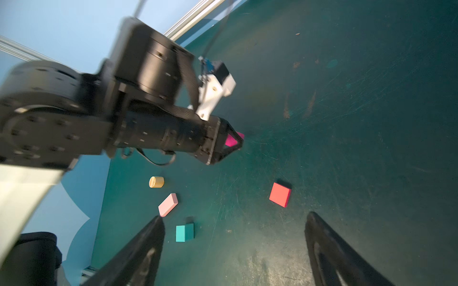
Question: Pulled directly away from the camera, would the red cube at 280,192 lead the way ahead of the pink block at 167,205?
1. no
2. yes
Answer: 1.

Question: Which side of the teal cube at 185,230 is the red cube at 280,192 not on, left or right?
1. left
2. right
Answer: 1.

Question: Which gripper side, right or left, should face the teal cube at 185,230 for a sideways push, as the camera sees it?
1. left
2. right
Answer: 1.

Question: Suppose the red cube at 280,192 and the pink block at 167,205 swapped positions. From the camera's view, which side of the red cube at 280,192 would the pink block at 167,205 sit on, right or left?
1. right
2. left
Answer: 1.

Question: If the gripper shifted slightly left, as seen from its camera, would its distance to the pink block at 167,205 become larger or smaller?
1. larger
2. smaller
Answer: 2.

